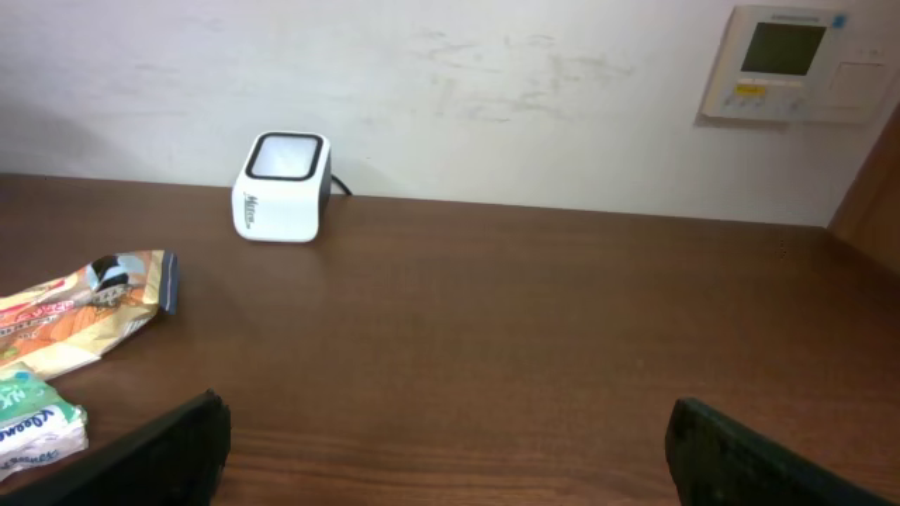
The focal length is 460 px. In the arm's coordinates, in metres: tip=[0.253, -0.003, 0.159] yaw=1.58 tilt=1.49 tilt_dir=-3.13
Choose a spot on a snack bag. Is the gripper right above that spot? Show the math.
Snack bag: pixel (66, 318)
Where the gripper would land: below the picture
Offset right in the picture ≈ -0.266 m
Offset up in the picture ≈ 0.192 m
Picture right, in the arm's axes = (cos(yaw), sin(yaw)) = (cos(1.58), sin(1.58)) = (-0.009, 1.000)
Picture up, in the arm's axes = (-sin(yaw), cos(yaw)) = (-1.000, -0.009)
Move = offset right * picture right + offset up * picture up = -0.266 * (-0.009, 1.000) + 0.192 * (-1.000, -0.009) = (-0.190, -0.268) m
Goal = tip + move = (0.253, -0.003) + (-0.190, -0.268) = (0.063, -0.271) m
Length of the move = sqrt((-0.190)^2 + (-0.268)^2) = 0.329 m
Lined up (within 0.02 m)? 0.329 >= 0.02, so no
